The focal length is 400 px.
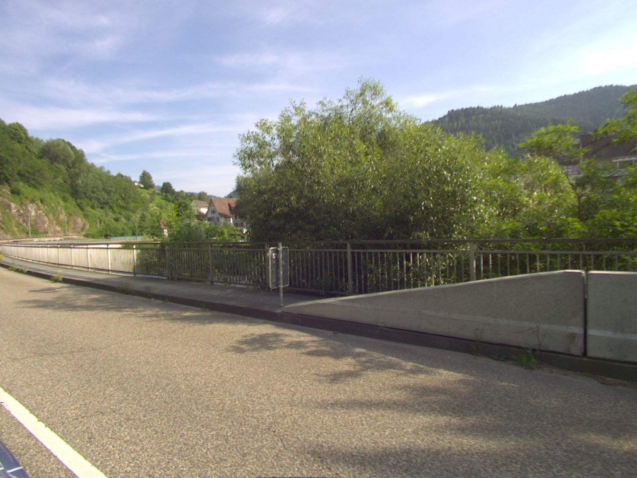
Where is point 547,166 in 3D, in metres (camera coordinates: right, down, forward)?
(5.55, -1.72, 9.98)

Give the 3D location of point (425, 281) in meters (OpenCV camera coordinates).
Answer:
(1.95, 0.76, 7.34)

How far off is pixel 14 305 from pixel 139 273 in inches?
179

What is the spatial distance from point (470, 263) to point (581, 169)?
2553 mm

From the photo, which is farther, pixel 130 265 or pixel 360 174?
pixel 130 265

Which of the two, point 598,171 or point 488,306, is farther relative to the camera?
point 598,171

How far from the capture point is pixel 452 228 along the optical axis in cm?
806

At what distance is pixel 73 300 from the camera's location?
410 inches

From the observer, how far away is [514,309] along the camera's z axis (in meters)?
4.94

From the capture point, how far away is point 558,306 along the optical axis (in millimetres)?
4715

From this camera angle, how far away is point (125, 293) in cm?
1101

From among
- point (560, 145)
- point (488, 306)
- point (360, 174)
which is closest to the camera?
point (488, 306)

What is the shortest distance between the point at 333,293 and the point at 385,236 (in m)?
1.62

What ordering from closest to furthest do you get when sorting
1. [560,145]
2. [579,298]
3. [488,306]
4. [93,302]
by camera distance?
[579,298]
[488,306]
[560,145]
[93,302]

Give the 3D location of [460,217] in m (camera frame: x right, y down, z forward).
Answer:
(2.44, -0.36, 7.00)

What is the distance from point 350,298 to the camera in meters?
9.07

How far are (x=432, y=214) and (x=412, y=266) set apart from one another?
1163mm

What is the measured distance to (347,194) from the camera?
8.57 m

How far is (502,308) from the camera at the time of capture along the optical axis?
199 inches

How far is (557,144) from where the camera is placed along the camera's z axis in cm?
557

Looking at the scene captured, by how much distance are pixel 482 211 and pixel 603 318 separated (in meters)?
3.31

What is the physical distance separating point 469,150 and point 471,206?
39.5 inches
